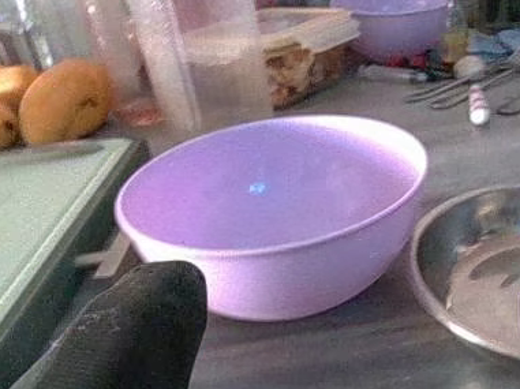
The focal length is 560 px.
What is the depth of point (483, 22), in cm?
65.2
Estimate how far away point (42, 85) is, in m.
0.489
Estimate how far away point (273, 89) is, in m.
0.507
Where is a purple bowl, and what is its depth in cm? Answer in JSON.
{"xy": [270, 208], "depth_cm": 30.2}
